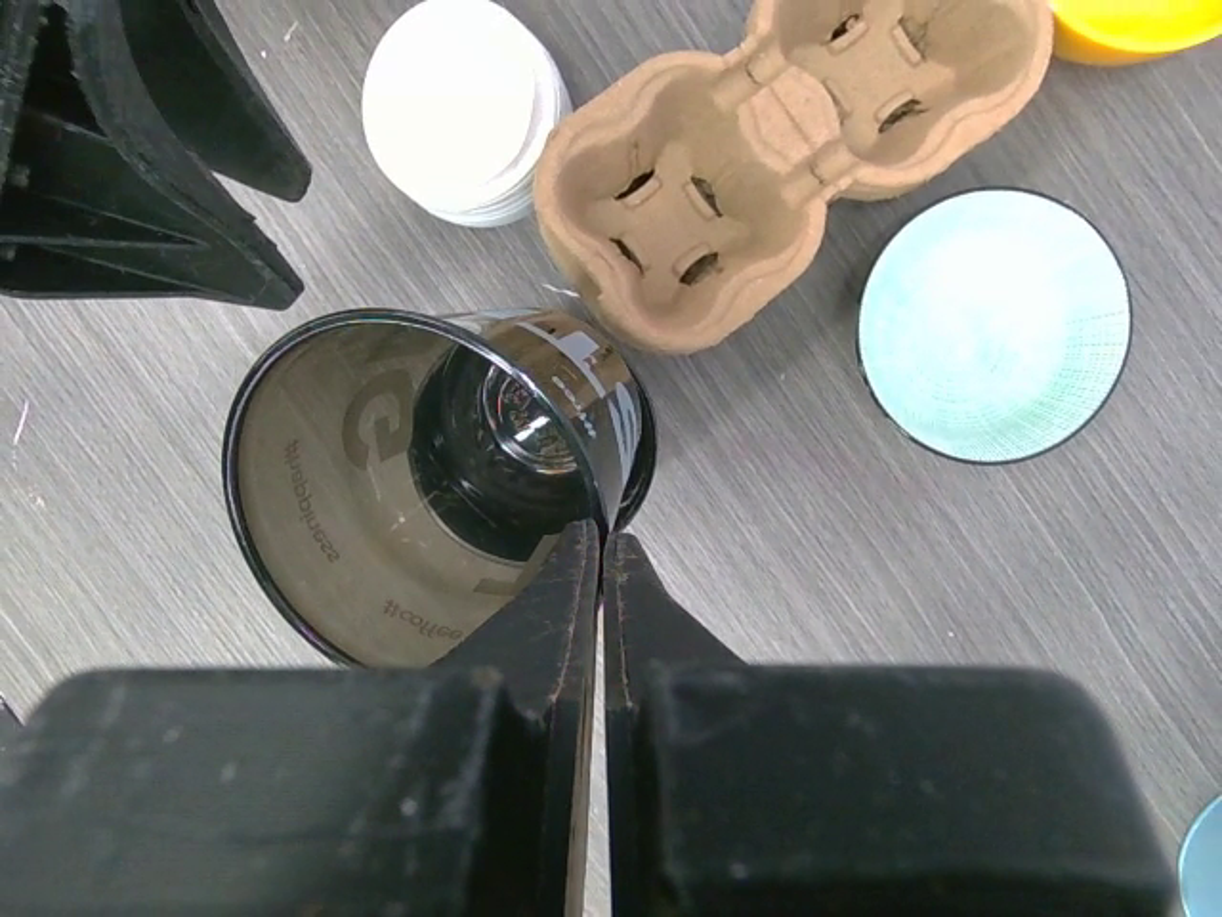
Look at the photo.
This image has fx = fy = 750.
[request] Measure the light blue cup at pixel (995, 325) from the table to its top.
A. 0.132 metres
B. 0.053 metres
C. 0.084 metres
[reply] B
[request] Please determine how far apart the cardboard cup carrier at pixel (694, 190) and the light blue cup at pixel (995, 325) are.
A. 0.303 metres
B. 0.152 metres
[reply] B
